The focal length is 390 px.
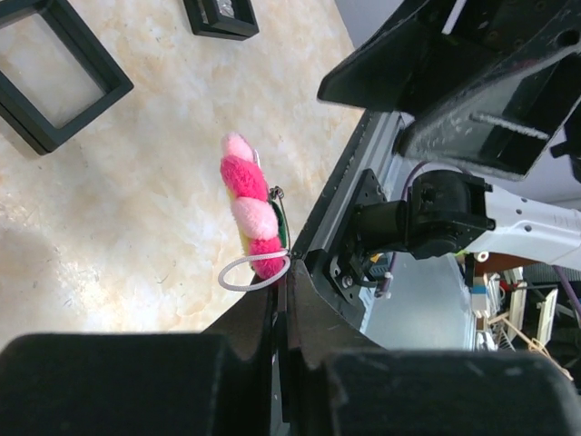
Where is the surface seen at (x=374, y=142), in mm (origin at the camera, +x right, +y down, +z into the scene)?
(129, -117, 607)

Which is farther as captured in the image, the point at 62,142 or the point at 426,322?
the point at 426,322

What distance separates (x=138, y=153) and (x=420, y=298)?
54.2 centimetres

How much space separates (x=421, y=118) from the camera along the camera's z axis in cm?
16.3

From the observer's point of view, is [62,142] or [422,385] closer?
[422,385]

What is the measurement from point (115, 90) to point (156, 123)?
49 mm

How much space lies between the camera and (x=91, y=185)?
0.239 m

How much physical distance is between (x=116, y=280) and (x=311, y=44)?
15.15 inches

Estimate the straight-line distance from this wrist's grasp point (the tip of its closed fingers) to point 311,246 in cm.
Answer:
28.5

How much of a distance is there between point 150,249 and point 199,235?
4.5 cm

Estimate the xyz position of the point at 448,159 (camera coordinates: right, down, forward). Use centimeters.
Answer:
(7.3, -2.7, 18.3)

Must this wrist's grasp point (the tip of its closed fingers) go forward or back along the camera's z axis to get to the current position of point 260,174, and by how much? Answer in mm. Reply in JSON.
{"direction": "back", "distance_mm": 19}

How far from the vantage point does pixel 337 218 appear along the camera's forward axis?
0.471m

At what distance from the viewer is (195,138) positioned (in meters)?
0.313

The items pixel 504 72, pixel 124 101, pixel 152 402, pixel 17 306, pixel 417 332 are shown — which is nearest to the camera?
pixel 152 402

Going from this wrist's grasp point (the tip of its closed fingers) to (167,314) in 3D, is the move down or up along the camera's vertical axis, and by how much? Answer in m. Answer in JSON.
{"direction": "down", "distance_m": 0.048}

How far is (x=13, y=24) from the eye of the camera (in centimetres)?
21.4

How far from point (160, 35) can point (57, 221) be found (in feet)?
0.543

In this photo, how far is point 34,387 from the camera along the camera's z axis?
0.031 meters

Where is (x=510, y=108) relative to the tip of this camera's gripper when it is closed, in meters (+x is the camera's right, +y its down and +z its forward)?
(0.107, -0.071, 0.037)

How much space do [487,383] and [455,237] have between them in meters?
0.408

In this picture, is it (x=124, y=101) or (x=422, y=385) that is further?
(x=124, y=101)

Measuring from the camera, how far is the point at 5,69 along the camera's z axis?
20.8 cm

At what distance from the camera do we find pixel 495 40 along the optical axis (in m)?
0.194

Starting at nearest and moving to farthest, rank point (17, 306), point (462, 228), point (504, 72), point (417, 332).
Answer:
point (504, 72) → point (17, 306) → point (462, 228) → point (417, 332)

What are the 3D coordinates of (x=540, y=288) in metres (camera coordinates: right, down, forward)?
(2.143, 0.603, 3.376)

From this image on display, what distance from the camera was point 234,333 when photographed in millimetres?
82
